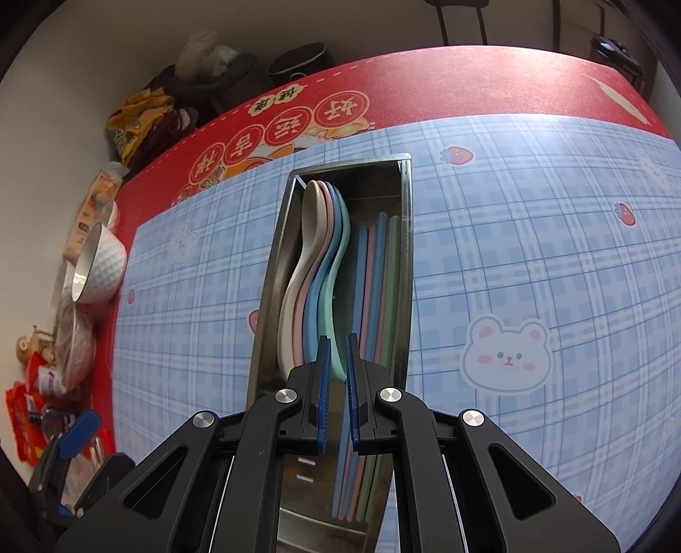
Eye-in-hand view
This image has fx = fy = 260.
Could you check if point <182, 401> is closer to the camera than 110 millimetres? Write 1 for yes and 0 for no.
0
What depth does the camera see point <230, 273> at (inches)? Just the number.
9.5
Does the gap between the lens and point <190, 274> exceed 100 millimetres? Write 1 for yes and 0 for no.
1
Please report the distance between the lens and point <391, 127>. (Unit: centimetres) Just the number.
23.3
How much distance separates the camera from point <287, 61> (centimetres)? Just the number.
69.4
